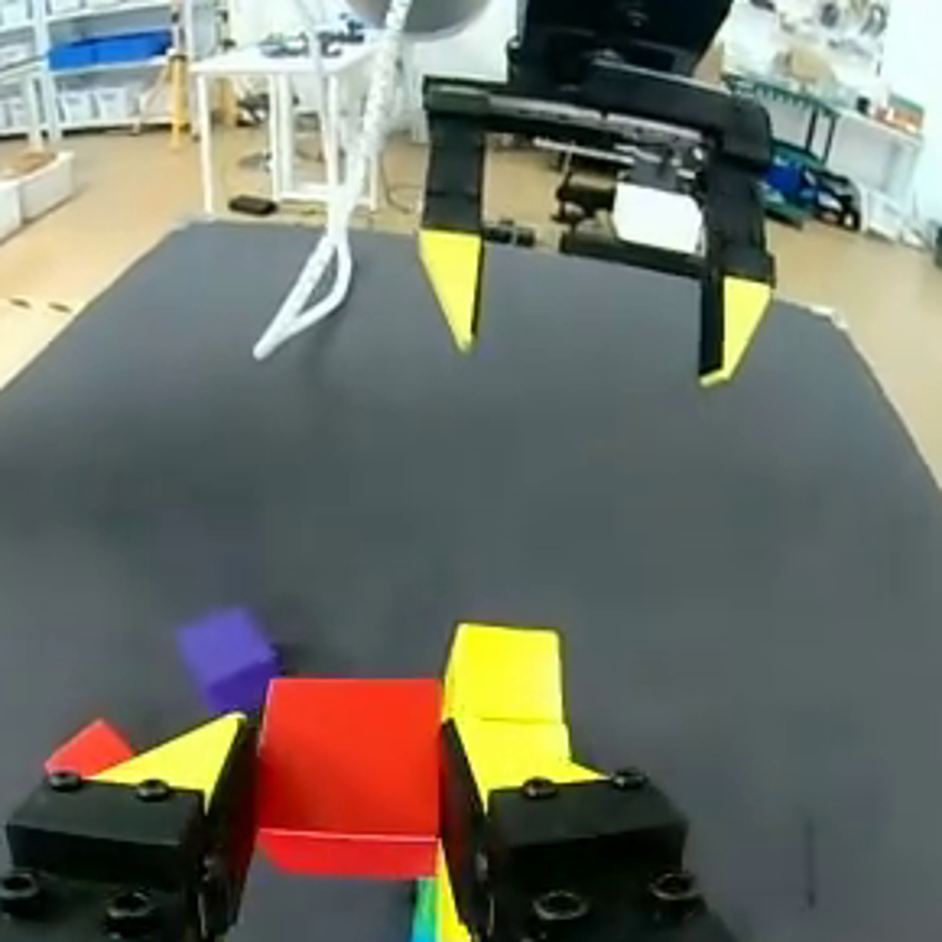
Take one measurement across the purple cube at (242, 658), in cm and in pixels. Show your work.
Actual size ≈ 3.2 cm
Edges: (195, 682), (271, 644)
Size in the image = √((271 − 195)² + (682 − 644)²) = 85 px
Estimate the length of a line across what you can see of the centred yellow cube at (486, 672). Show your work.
Actual size ≈ 3.2 cm
Edges: (446, 671), (560, 676)
Size in the image = √((560 − 446)² + (676 − 671)²) = 114 px
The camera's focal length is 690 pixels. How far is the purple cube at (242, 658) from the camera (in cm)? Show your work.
Depth = focal length × actual size ÷ size in the image = 690 × 3.2 ÷ 85 = 26.0 cm
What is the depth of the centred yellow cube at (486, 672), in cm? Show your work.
Depth = focal length × actual size ÷ size in the image = 690 × 3.2 ÷ 114 = 19.4 cm
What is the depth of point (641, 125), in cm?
21.2
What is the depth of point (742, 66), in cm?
299.2
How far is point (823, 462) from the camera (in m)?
0.39
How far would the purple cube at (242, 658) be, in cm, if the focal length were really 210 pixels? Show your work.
Depth = focal length × actual size ÷ size in the image = 210 × 3.2 ÷ 85 = 7.9 cm
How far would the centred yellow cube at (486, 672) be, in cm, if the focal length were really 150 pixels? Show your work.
Depth = focal length × actual size ÷ size in the image = 150 × 3.2 ÷ 114 = 4.2 cm
